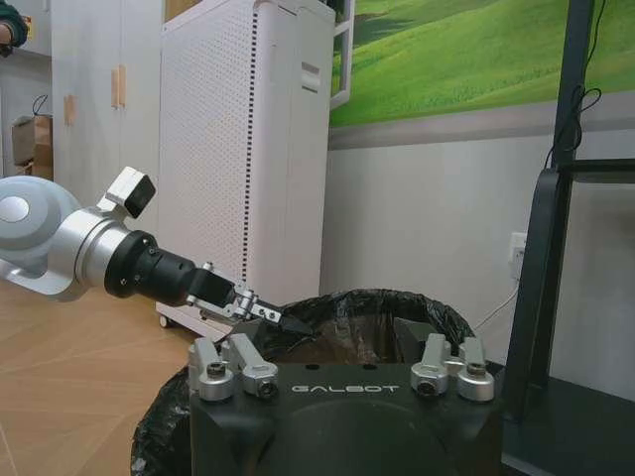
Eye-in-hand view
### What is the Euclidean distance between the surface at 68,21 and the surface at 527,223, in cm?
239.2 centimeters

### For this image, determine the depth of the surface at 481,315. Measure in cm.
110.7 centimeters

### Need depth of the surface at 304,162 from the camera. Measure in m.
1.111 meters

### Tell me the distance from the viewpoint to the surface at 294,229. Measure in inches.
43.8 inches

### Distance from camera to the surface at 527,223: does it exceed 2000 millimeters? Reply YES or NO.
NO

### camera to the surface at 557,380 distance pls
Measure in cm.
92.1 centimeters

